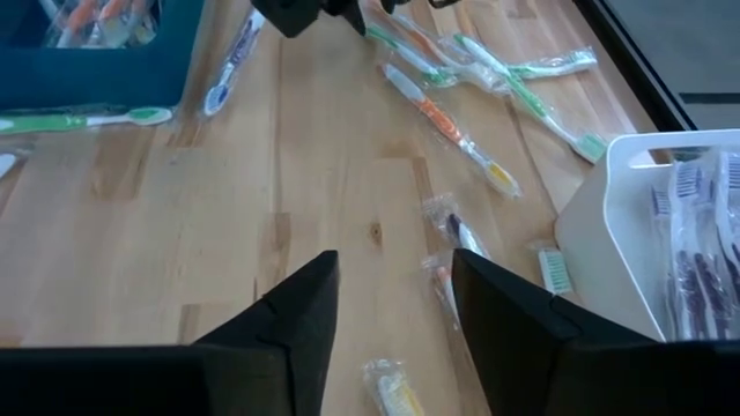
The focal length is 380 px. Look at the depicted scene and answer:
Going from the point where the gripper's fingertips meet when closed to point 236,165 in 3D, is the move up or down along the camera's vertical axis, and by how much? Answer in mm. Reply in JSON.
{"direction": "up", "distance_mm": 49}

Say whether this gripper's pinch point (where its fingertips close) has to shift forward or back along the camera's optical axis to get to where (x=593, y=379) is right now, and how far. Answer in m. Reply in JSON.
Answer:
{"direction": "back", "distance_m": 0.058}

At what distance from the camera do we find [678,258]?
23.1 centimetres

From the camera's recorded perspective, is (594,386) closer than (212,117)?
Yes

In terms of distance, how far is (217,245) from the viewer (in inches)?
10.09

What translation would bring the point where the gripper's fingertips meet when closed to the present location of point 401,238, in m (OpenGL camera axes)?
(0.014, -0.005, -0.160)

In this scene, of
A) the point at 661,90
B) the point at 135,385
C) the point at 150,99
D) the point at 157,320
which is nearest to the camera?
the point at 135,385

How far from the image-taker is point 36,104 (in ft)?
0.957

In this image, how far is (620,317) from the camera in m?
0.215

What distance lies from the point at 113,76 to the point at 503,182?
307 mm

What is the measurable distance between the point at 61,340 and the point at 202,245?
0.093 m

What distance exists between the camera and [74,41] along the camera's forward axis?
32.0cm

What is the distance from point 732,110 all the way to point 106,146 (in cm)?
231.2

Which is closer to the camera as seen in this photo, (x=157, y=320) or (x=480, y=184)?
(x=157, y=320)

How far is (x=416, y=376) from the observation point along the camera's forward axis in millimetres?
222

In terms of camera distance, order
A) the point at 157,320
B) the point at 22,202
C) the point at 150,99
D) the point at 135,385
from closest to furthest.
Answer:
1. the point at 135,385
2. the point at 157,320
3. the point at 22,202
4. the point at 150,99

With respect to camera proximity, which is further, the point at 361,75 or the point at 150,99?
the point at 361,75

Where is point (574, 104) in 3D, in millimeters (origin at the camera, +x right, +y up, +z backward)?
(197, 96, -356)

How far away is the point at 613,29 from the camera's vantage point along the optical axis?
401 mm

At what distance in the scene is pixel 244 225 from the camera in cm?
26.6

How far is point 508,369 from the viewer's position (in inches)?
2.97

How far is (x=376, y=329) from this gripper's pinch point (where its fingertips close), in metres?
0.139

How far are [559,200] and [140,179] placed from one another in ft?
1.054

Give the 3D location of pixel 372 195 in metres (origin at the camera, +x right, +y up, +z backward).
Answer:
(0.004, 0.007, -0.286)

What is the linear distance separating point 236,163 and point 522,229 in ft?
0.732

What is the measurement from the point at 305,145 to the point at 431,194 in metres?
0.109

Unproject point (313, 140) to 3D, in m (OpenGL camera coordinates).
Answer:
(-0.044, 0.053, -0.311)
